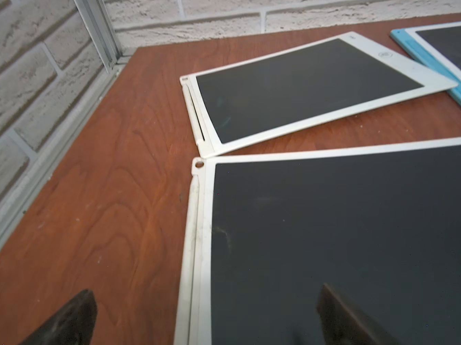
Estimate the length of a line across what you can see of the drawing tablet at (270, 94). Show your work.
Actual size: about 24.8 cm
Opposite edges: (190, 118), (404, 57)
Size in the image = sqrt((404 - 190)^2 + (118 - 57)^2) = 223 px
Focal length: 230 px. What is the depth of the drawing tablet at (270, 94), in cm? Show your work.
Depth = focal length * actual size / size in the image = 230 * 24.8 / 223 = 25.6 cm
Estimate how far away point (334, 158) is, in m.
0.193
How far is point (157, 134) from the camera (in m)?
0.260
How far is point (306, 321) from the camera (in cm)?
12.8
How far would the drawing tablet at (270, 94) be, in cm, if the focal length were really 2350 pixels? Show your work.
Depth = focal length * actual size / size in the image = 2350 * 24.8 / 223 = 261.3 cm
